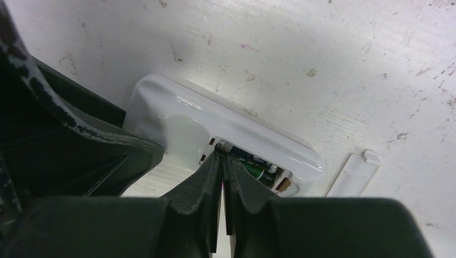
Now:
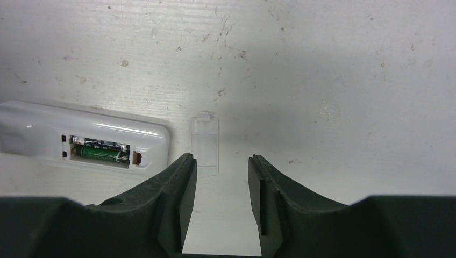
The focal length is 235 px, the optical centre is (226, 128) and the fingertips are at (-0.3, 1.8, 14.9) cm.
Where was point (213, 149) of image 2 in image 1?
[355, 191]
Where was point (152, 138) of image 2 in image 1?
[313, 170]
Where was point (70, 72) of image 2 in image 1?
[241, 64]
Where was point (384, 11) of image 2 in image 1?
out of view
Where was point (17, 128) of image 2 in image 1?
[162, 114]
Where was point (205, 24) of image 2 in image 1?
[432, 55]
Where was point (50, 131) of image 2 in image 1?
[201, 130]
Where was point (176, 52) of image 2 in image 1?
[378, 78]
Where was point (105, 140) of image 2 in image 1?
[257, 156]
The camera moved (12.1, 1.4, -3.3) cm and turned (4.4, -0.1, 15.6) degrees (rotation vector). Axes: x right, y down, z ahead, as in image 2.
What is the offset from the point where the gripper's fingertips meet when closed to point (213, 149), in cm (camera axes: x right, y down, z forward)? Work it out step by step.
Match in image 1: (355, 191)
Lens distortion: small
Corrected for the turn = (355, 191) rotated by (-4.4, 0.1, -15.6) degrees = (373, 172)
Parallax in x = 373 − 213 = 160 px
Pixels from centre = 373 − 226 = 147 px
Depth = (focal length × move right − pixels from centre × move ahead) ÷ parallax = (235 × 12.1 − 147 × (-3.3)) ÷ 160 = (2843.5 − (-485.1)) ÷ 160 = 3328.6 ÷ 160 = 20.8 cm
Right of the camera = (x − centre x) × depth ÷ focal length = (213 − 226) × 20.8 ÷ 235 = -1.2 cm
Down from the camera = (y − centre y) × depth ÷ focal length = (149 − 128) × 20.8 ÷ 235 = 1.9 cm
From the fingertips = (right, down, depth) − fingertips = (-1.2, 1.9, 20.8) − (-0.3, 1.8, 14.9) = (-0.9, 0.1, 5.9) cm
Between the fingers? no
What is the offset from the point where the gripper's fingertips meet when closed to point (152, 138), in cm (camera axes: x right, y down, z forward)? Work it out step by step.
Match in image 1: (313, 170)
Lens distortion: small
Corrected for the turn = (313, 170) rotated by (-4.4, 0.1, -15.6) degrees = (325, 163)
Parallax in x = 325 − 152 = 173 px
Pixels from centre = 325 − 226 = 99 px
Depth = (focal length × move right − pixels from centre × move ahead) ÷ parallax = (235 × 12.1 − 99 × (-3.3)) ÷ 173 = (2843.5 − (-326.7)) ÷ 173 = 3170.2 ÷ 173 = 18.3 cm
Right of the camera = (x − centre x) × depth ÷ focal length = (152 − 226) × 18.3 ÷ 235 = -5.8 cm
Down from the camera = (y − centre y) × depth ÷ focal length = (138 − 128) × 18.3 ÷ 235 = 0.8 cm
From the fingertips = (right, down, depth) − fingertips = (-5.8, 0.8, 18.3) − (-0.3, 1.8, 14.9) = (-5.5, -1.0, 3.4) cm
Between the fingers? no
